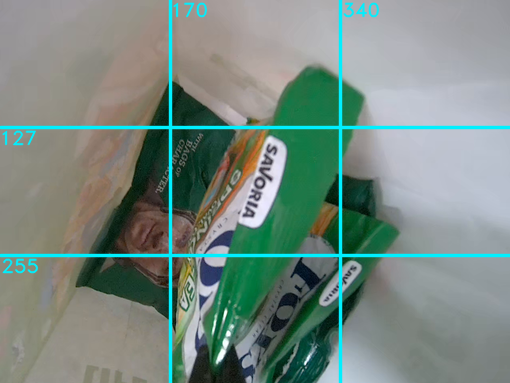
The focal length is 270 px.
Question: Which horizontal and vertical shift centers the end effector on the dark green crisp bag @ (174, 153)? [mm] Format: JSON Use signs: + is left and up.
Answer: {"left_mm": 39, "up_mm": 18}

